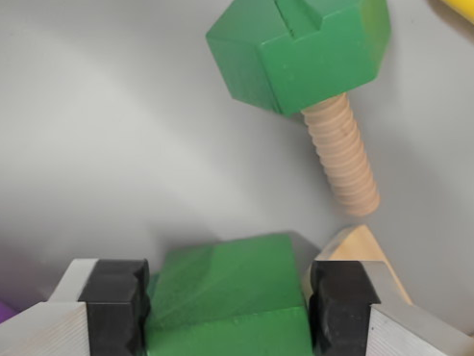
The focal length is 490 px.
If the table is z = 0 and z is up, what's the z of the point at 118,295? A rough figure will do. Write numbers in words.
four centimetres
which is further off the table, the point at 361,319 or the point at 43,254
the point at 361,319
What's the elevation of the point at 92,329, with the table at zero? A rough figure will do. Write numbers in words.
four centimetres
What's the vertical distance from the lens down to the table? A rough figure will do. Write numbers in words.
twelve centimetres
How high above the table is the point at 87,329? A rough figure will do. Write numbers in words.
four centimetres
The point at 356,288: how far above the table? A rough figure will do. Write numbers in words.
three centimetres
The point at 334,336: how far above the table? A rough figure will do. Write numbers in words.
four centimetres
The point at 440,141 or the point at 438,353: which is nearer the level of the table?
the point at 440,141
